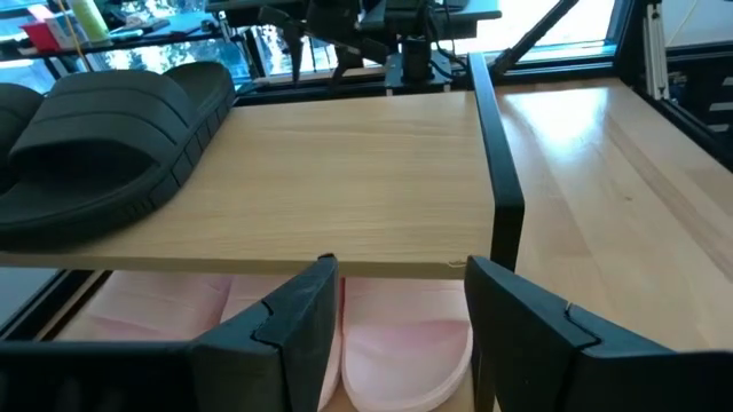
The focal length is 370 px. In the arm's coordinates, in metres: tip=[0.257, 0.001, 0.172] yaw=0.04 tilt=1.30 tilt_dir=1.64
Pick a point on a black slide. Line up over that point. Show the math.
Black slide: pixel (103, 126)
Where the gripper would land: below the picture
Error right in the picture ~ -0.167 m
Error up in the picture ~ 0.128 m
Picture right, in the arm's axes = (cos(yaw), sin(yaw)) = (cos(0.04), sin(0.04)) = (0.999, 0.040)
Picture up, in the arm's axes = (-sin(yaw), cos(yaw)) = (-0.040, 0.999)
Move = error right * picture right + error up * picture up = -0.167 * (0.999, 0.040) + 0.128 * (-0.040, 0.999) = (-0.172, 0.121) m
Target = tip + move = (0.257, 0.001) + (-0.172, 0.121) = (0.085, 0.122) m
Length of the move = sqrt((-0.172)**2 + 0.121**2) = 0.210 m
Lined up before moving (within 0.02 m)? 0.210 >= 0.02, so no
